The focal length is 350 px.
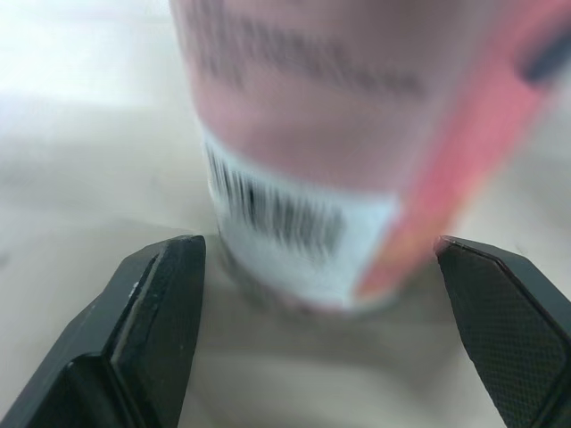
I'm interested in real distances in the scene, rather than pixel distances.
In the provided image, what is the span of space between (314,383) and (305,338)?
1.0cm

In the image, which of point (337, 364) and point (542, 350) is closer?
point (542, 350)

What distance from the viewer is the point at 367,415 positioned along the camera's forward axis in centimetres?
7.8

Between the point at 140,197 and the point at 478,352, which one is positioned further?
the point at 140,197

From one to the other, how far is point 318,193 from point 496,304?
0.045 m

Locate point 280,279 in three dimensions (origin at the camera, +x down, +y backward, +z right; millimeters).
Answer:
(15, -80, -1)

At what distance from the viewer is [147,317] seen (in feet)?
0.204

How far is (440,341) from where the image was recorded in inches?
3.41

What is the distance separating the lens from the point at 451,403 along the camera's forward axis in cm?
8.0

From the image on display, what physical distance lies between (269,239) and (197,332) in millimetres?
31

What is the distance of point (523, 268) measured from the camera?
72 mm

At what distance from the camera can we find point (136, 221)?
10.2 centimetres

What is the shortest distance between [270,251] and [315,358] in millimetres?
29

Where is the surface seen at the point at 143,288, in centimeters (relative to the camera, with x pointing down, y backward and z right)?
(1.4, -6.5, -2.7)

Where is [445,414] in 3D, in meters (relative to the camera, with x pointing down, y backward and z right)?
(0.045, -0.078, 0.036)

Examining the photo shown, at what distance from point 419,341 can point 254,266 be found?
0.147 ft

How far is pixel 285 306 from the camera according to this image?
0.280 ft

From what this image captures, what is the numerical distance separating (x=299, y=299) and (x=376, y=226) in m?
0.025

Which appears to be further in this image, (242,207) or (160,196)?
(160,196)

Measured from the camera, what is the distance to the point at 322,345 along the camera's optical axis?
8.4cm

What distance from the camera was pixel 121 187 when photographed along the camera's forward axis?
4.29 inches
